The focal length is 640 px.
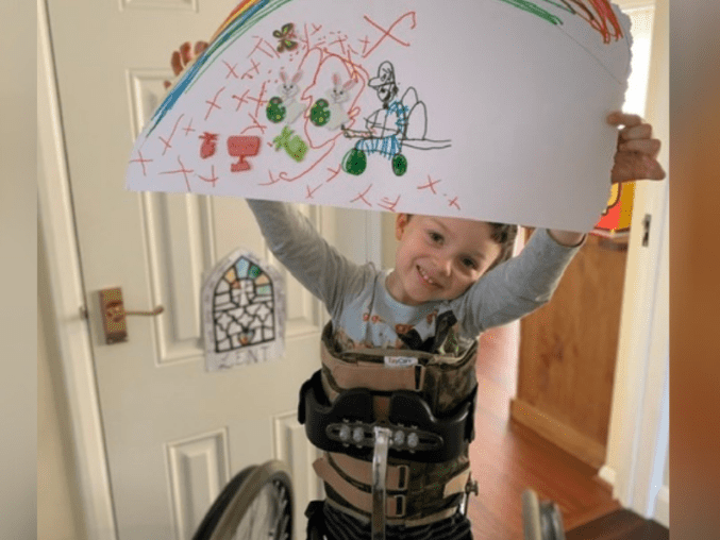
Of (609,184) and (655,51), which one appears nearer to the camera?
(609,184)

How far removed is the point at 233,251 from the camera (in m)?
1.38

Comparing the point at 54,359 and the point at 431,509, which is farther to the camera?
the point at 54,359

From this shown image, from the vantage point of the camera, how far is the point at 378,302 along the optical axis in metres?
0.85

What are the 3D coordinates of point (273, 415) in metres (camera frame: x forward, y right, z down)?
(1.51, -0.20, 0.35)

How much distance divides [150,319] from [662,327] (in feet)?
5.17

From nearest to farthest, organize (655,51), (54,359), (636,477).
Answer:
(54,359) < (655,51) < (636,477)

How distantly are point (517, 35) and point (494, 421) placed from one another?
9.05ft

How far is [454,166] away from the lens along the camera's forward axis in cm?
46

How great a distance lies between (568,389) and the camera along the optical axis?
9.01 feet

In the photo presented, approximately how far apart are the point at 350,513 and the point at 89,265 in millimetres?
734

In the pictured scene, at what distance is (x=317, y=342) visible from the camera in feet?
4.99

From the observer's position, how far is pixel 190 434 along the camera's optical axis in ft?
4.68

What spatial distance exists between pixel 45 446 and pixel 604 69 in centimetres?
123

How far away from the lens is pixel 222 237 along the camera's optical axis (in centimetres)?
137

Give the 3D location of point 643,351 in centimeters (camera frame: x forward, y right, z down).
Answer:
(211, 93, 27)

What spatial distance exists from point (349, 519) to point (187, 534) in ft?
2.55

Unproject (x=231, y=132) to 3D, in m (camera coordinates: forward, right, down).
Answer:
(0.54, -0.11, -0.12)

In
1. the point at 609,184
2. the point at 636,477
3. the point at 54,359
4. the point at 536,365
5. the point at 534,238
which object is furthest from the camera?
the point at 536,365

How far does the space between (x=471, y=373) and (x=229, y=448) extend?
85 centimetres

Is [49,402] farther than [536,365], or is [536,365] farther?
[536,365]

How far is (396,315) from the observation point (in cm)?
83

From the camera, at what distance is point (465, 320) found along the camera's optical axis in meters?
0.83
